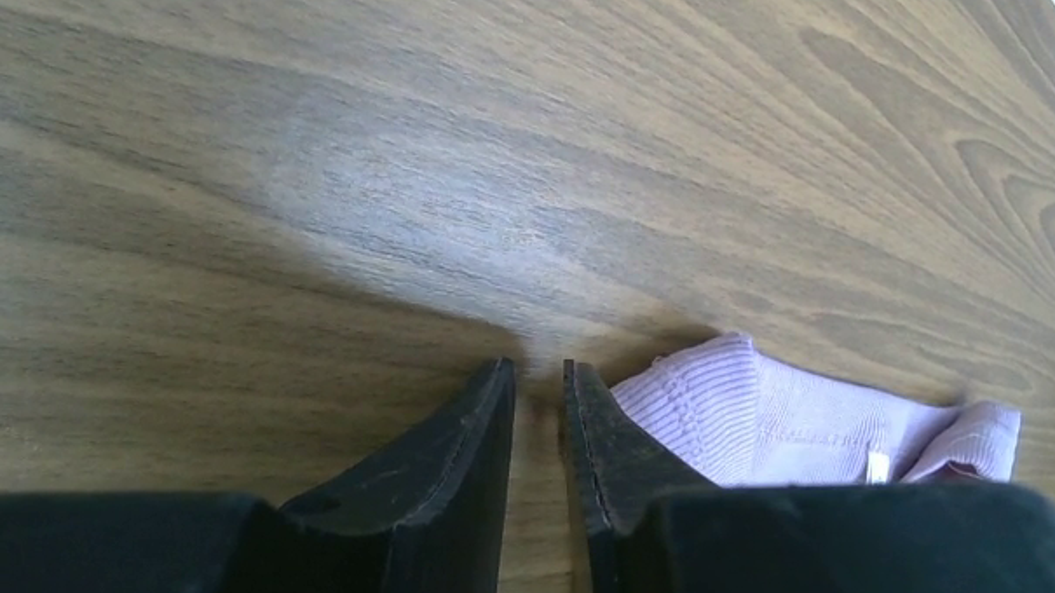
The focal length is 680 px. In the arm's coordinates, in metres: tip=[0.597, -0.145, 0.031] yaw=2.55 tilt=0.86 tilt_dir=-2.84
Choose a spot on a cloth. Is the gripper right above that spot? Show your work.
Cloth: pixel (719, 431)
Spot straight below the gripper: (519, 362)
Gap right in the picture ≈ 0.043 m
Gap up in the picture ≈ -0.021 m
Picture right, in the arm's axes = (cos(yaw), sin(yaw)) = (cos(2.55), sin(2.55)) = (-0.830, 0.558)
Picture up, in the arm's axes = (-sin(yaw), cos(yaw)) = (-0.558, -0.830)
Move = gap right × picture right + gap up × picture up = 0.043 × (-0.830, 0.558) + (-0.021) × (-0.558, -0.830) = (-0.024, 0.041) m
Target = tip + move = (0.597, -0.145) + (-0.024, 0.041) = (0.573, -0.104) m
Length of the move = √((-0.024)² + 0.041²) = 0.048 m
Lined up (within 0.02 m)? 0.048 ≥ 0.02, so no
